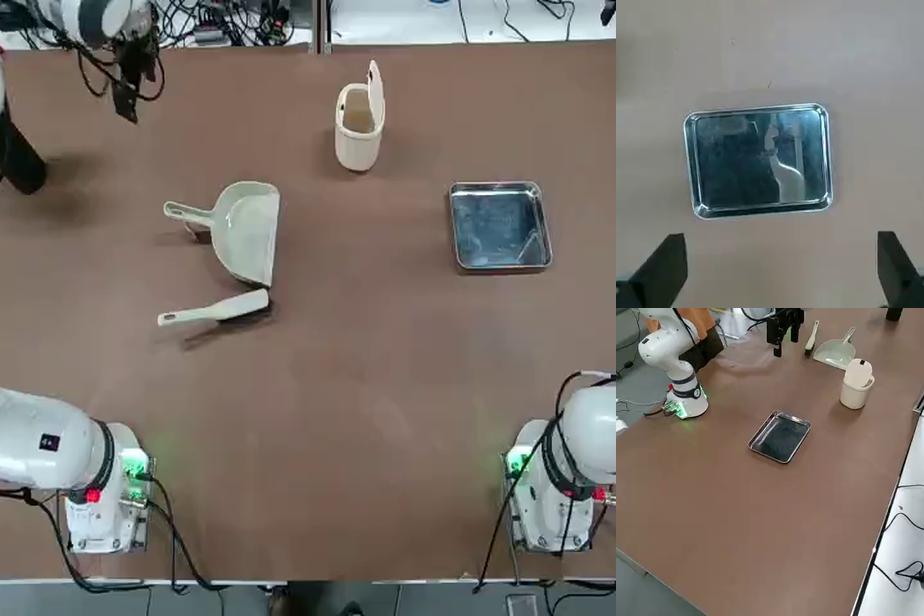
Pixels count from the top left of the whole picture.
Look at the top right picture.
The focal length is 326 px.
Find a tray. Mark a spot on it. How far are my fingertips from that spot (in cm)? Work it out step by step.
Where the fingertips would meet: at (784, 234), depth ≈ 15.6 cm
Tray: at (759, 159), depth ≈ 61.4 cm
Forward = object depth − fingertip depth = 61.4 − 15.6 = 45.8 cm
Right of the fingertips ≈ -7.3 cm
Down from the fingertips ≈ 2.0 cm
Distance = √(forward² + right² + down²) = √(45.8² + (-7.3)² + 2.0²) = 46.4 cm
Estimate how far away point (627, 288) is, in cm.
9.8
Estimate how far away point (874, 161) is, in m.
0.626
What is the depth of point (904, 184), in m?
0.631
